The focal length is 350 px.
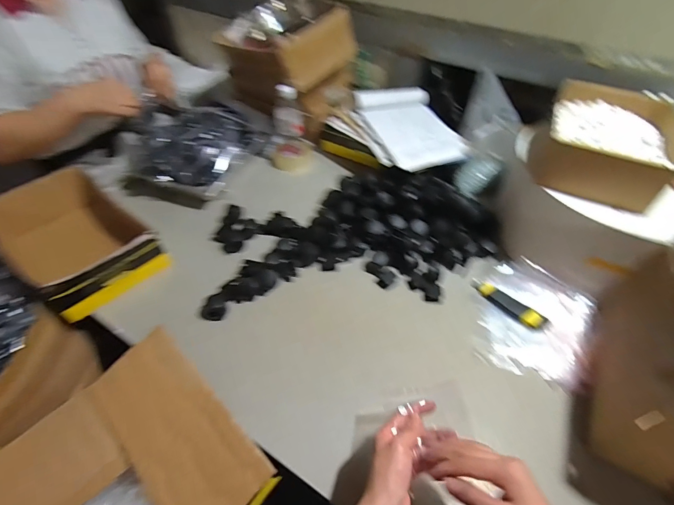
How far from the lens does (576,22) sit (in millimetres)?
833

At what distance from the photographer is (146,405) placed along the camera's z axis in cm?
60.8

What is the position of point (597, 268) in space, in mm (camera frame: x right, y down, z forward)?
(502, 30, 664)

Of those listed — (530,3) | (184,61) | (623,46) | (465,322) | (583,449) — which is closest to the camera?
(583,449)

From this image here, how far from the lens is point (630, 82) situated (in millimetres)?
748

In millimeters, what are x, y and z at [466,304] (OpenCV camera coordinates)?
(270, 107, 731)

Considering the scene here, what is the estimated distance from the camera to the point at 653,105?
27.88 inches

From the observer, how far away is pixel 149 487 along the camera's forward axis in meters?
0.562

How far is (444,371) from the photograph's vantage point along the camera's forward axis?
641 mm

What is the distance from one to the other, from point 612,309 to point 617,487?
303mm

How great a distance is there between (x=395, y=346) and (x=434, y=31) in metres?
0.862

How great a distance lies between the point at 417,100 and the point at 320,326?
0.760 meters

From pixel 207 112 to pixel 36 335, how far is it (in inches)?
25.37

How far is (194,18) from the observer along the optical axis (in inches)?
57.20

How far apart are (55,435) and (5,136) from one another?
58.3 cm

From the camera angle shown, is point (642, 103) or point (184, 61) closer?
point (642, 103)

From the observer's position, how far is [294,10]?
1.008m

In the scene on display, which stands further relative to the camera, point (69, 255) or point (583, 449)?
point (69, 255)

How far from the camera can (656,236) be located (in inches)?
23.14

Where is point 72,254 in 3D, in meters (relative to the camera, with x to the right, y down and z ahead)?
(-0.519, 0.003, 0.713)

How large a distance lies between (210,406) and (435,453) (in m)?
0.360

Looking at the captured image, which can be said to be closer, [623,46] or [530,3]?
[623,46]

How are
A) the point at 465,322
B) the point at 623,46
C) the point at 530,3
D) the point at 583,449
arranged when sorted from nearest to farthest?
the point at 583,449 < the point at 465,322 < the point at 623,46 < the point at 530,3
